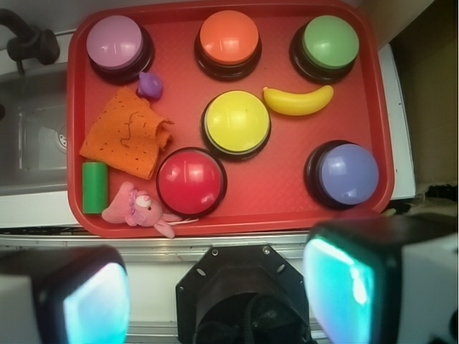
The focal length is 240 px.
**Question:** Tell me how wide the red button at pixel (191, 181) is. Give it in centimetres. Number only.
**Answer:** 8.1

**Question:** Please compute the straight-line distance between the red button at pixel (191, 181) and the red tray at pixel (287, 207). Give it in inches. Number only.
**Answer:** 4.9

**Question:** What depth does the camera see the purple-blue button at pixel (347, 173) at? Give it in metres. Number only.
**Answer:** 0.266

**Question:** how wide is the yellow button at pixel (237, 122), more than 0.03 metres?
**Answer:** yep

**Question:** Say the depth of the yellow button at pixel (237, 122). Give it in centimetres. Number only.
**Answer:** 27.1

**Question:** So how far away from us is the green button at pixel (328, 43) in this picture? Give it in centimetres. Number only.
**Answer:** 27.8

